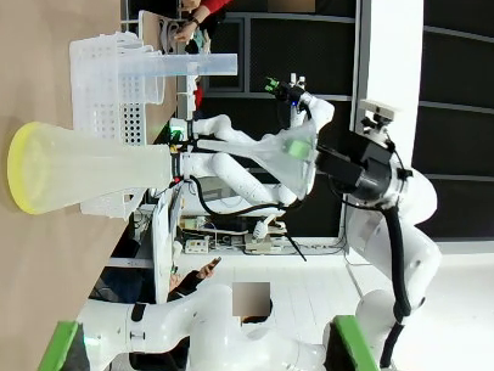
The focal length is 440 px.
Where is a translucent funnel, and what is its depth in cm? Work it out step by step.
Pixel: (59, 168)
Edges: (7, 167), (170, 167)
Span in pixels = 170 - 7 = 163 px
True span: about 17.2 cm
Distance from the camera = focal length * true span / span in pixels = 440 * 17.2 / 163 = 46.4 cm
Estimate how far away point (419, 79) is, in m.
4.100
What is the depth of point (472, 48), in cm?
398.7
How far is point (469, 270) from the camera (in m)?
4.483
